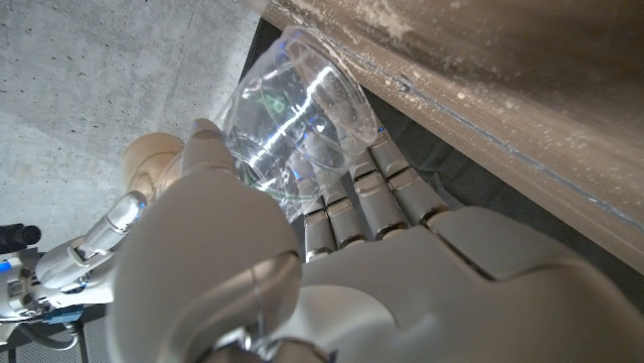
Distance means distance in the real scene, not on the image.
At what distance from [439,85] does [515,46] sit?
0.310 ft

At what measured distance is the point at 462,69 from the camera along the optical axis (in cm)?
12.3

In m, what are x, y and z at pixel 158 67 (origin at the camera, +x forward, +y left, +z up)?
(0.739, 0.524, 0.364)

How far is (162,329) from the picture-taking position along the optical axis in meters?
0.042

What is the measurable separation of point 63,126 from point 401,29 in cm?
97.4

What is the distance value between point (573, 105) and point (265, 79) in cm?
12.6

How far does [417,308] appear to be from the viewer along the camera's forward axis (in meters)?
0.053

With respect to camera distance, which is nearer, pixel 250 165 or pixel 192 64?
pixel 250 165

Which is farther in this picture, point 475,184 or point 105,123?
point 105,123

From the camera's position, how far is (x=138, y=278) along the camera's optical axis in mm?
47

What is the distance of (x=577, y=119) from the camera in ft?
0.308

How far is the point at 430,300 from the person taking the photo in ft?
0.174

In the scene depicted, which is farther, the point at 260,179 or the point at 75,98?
the point at 75,98

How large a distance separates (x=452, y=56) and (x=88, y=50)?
2.953 feet

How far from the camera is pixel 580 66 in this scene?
0.231ft

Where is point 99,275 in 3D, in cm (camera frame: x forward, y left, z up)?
(20.3, 19.8, -7.4)

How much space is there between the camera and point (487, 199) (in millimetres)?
412

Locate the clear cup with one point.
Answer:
(297, 115)
